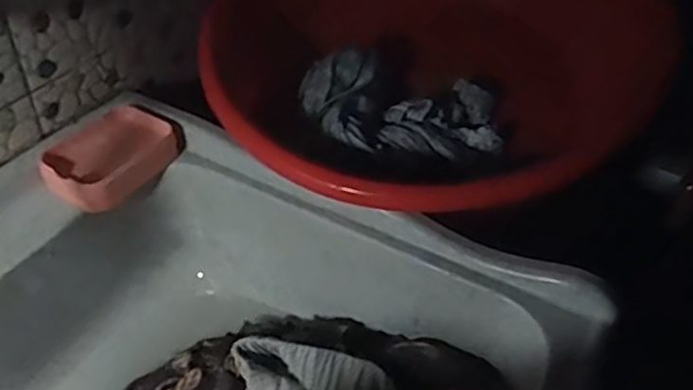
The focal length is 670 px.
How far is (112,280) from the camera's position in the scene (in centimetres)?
72.0

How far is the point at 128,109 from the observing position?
71.1 centimetres

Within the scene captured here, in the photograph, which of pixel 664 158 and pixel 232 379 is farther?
pixel 664 158

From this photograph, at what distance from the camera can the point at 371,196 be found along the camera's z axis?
621 mm

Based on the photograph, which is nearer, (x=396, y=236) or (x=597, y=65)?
(x=396, y=236)

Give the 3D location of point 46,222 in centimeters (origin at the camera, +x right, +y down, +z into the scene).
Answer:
(-28.2, 2.6, 62.7)

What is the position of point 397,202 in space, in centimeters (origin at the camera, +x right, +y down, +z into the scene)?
(4.8, 0.7, 61.7)

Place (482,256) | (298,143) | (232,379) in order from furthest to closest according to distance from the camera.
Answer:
(298,143) > (232,379) > (482,256)

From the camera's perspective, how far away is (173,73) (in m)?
0.834

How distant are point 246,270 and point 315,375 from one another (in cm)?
17.2

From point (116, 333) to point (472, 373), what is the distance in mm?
377

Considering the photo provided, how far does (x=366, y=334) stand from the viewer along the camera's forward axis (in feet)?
2.230

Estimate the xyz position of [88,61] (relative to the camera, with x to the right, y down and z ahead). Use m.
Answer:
(-0.271, -0.140, 0.696)

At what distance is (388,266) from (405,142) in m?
0.177

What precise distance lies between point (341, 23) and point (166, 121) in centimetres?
57.0

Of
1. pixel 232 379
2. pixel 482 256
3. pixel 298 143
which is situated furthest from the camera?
pixel 298 143

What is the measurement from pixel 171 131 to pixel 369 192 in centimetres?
22.6

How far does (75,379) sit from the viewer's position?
688 mm

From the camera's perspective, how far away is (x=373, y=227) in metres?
0.627

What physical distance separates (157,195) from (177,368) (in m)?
0.183

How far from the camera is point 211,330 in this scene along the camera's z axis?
74.9cm

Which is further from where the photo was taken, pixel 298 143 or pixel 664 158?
pixel 664 158

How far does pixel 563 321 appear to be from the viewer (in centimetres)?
56.7
